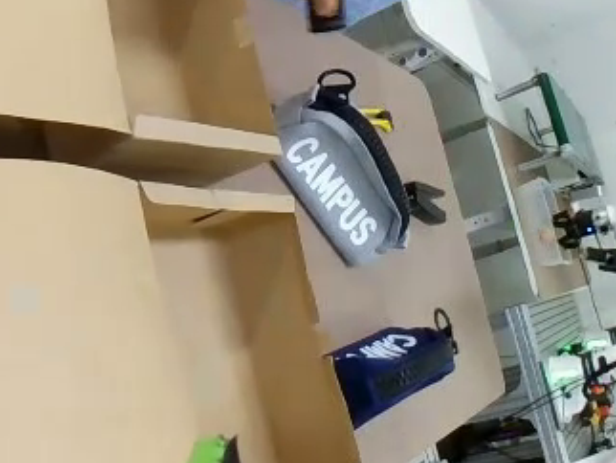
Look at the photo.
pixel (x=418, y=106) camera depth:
118.1 cm
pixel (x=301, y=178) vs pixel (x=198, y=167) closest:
pixel (x=198, y=167)
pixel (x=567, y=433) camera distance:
195.8 cm
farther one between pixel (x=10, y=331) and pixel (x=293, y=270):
pixel (x=293, y=270)
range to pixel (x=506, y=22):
337.8 cm
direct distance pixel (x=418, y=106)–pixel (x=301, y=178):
49.5 cm
